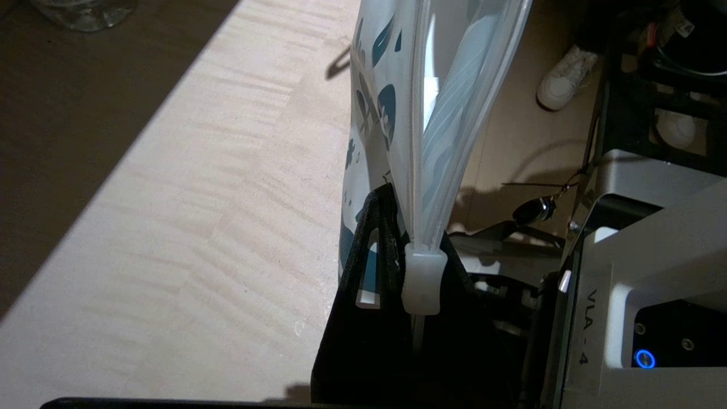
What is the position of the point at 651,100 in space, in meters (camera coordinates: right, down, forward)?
(0.305, -0.118, 0.387)

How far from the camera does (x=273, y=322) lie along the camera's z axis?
0.200m

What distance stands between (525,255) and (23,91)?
771 millimetres

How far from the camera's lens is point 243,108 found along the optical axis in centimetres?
25.1

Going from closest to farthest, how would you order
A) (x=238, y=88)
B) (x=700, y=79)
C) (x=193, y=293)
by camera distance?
(x=193, y=293) < (x=238, y=88) < (x=700, y=79)

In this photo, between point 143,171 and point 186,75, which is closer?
point 143,171

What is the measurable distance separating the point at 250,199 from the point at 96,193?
3.69 inches

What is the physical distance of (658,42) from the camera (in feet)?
1.268

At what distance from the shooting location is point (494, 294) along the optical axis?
79.2 centimetres

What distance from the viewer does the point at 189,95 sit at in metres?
0.253

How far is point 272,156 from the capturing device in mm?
238

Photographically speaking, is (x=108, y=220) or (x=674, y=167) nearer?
(x=108, y=220)

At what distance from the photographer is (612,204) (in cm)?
34.5

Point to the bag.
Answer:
(437, 113)

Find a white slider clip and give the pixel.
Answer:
[420,281]

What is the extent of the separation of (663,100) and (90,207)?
521 millimetres

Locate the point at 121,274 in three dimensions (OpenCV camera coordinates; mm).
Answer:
(-135, 35, 205)

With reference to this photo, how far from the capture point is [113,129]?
240 millimetres

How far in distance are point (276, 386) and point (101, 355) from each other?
3.62 inches
